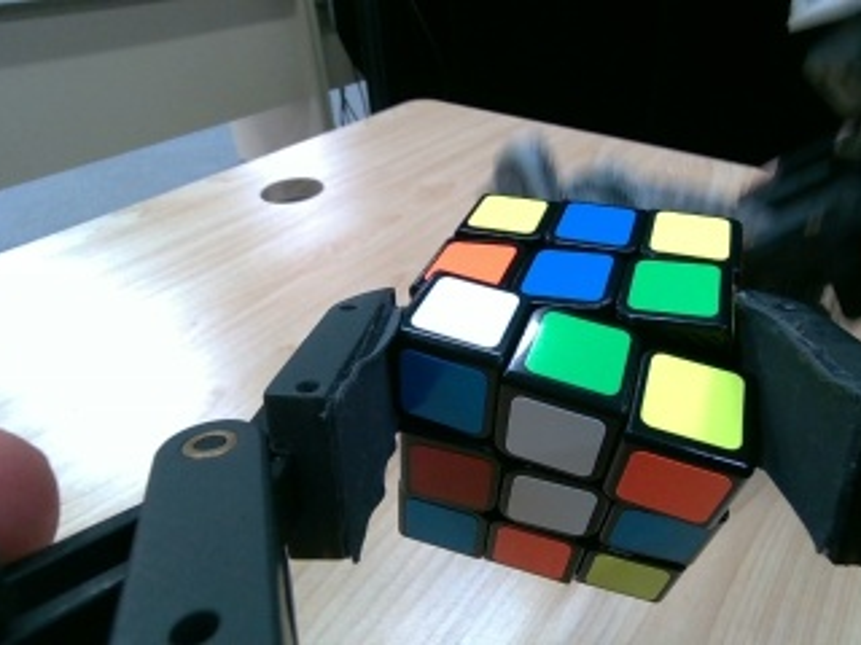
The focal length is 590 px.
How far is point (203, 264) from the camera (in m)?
0.378
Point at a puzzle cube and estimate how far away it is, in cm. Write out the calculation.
Pixel: (579, 442)
Endpoints: (396, 382), (747, 413)
Size in pixels = √((747 − 396)² + (413 − 382)²) = 352 px
True size ≈ 5.3 cm
Depth = focal length × true size ÷ size in pixels = 590 × 5.3 ÷ 352 = 8.9 cm
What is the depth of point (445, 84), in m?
1.477
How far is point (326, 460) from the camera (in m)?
0.075
